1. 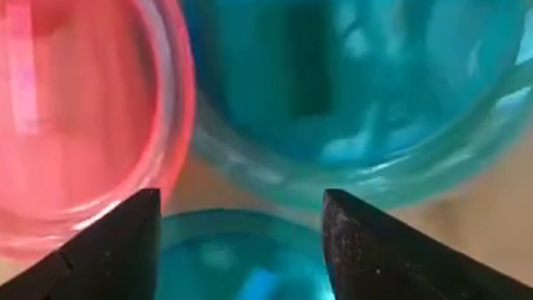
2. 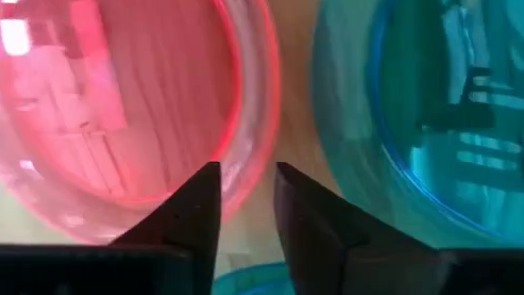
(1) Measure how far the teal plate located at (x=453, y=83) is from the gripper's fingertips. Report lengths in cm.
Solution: Roughly 6.9 cm
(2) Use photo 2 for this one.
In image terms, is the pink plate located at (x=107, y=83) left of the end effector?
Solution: Yes
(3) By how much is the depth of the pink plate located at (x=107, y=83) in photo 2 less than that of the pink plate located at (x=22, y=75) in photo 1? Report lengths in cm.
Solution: 7.1 cm
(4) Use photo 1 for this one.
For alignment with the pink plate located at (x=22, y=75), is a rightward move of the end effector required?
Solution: No
